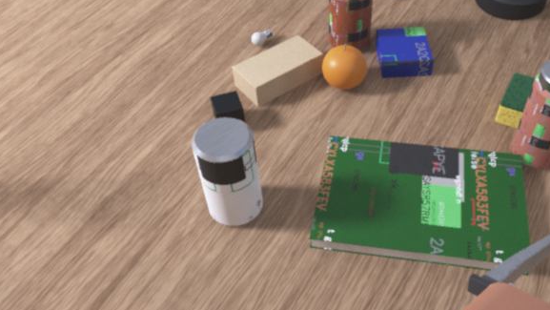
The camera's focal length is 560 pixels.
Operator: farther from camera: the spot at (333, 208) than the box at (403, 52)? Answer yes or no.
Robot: no
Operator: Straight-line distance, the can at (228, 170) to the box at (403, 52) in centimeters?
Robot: approx. 37.4 centimeters
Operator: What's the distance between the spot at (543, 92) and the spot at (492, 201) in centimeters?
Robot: approx. 13.6 centimeters
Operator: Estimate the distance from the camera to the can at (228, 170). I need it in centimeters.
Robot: approx. 58.7 centimeters
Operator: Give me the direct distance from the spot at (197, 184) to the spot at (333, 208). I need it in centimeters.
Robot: approx. 18.0 centimeters
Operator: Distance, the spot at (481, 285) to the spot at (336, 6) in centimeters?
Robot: approx. 55.7 centimeters
